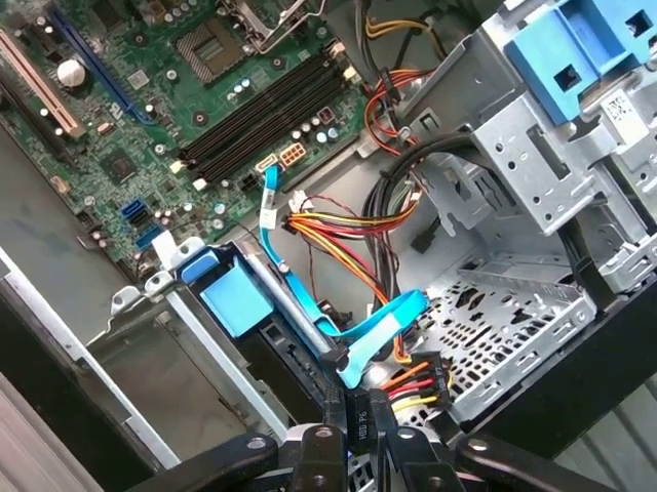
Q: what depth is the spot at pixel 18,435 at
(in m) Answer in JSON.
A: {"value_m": 0.32}
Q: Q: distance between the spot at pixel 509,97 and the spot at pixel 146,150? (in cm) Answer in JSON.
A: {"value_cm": 26}
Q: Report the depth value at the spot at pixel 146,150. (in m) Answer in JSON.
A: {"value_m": 0.31}
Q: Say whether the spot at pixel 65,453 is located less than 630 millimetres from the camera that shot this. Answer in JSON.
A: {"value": true}
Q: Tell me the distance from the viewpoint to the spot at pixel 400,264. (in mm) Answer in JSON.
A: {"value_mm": 348}
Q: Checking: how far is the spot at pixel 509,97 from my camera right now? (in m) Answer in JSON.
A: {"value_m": 0.20}
